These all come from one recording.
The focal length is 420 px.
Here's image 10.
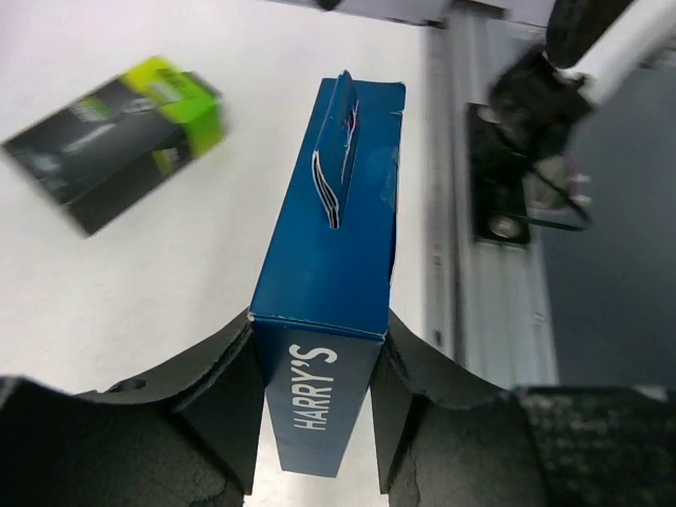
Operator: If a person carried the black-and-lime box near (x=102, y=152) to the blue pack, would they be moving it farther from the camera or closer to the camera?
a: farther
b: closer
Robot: b
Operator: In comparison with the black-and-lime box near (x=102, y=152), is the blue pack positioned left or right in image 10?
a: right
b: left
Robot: a
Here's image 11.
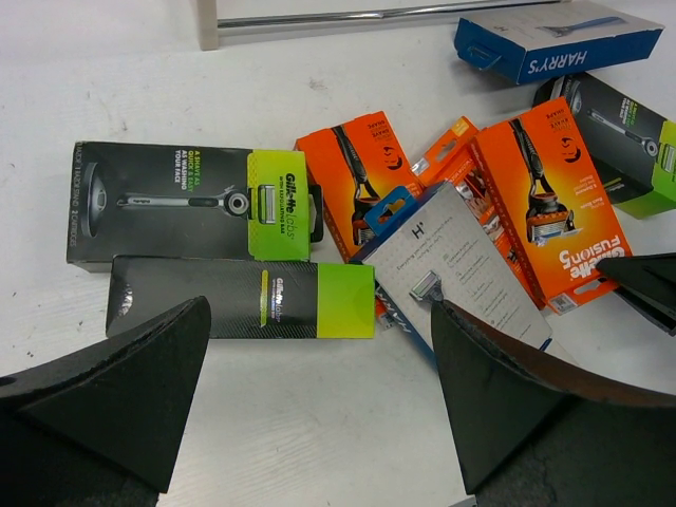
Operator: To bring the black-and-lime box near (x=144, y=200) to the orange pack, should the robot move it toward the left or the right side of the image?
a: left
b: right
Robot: b
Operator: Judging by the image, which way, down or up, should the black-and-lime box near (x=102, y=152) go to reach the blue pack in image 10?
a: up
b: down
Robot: b
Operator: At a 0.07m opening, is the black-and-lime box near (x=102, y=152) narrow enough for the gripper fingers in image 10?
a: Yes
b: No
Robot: b
